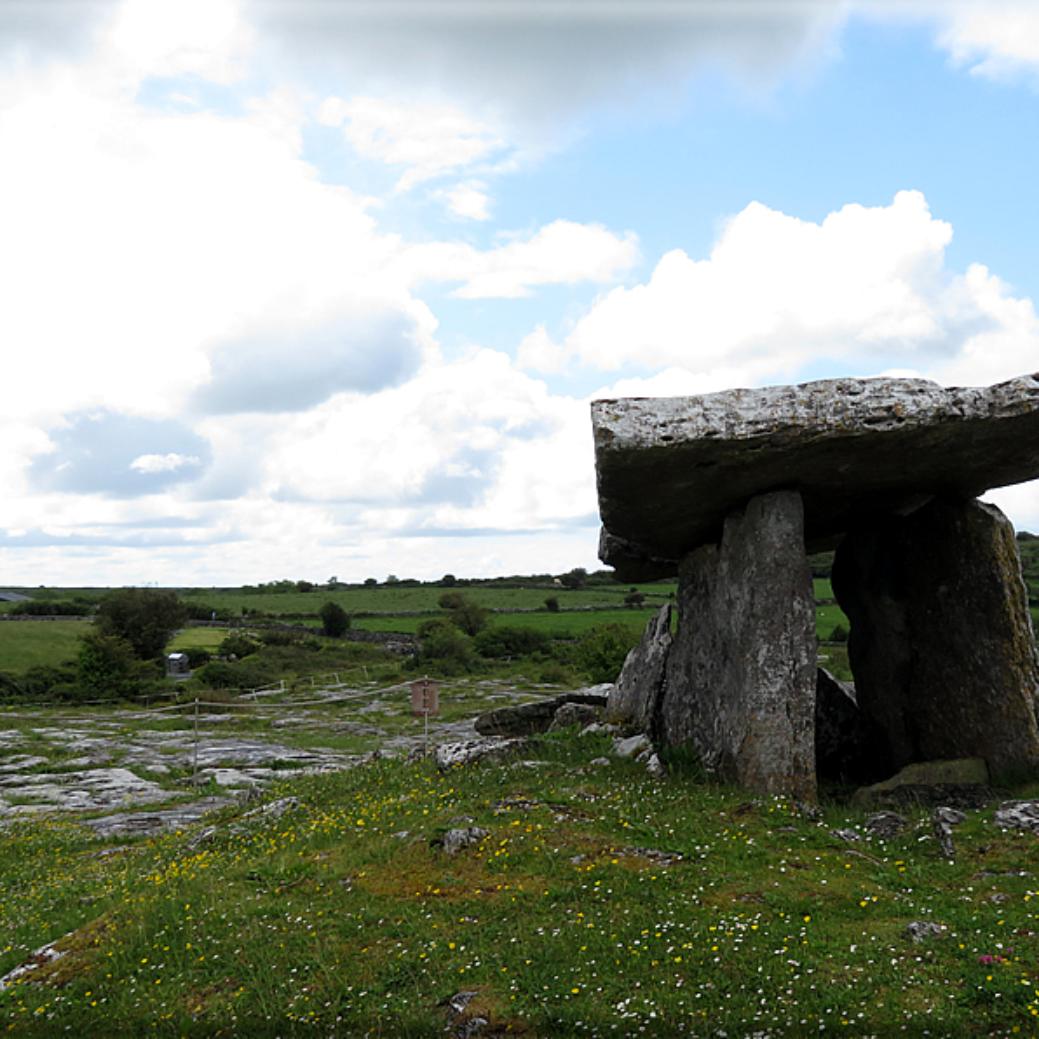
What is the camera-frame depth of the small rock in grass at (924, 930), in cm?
739.1
